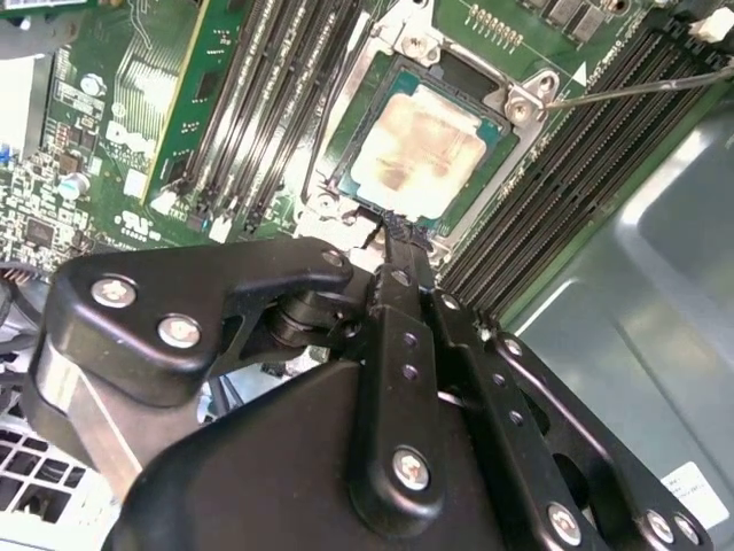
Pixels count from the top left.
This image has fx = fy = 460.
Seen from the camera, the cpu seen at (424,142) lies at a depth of 6.8 inches.
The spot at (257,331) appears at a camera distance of 4.2 inches.
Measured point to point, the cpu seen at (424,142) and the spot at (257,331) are 4.1 inches apart.
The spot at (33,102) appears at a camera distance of 6.6 inches.
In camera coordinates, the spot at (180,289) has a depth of 3.0 inches.
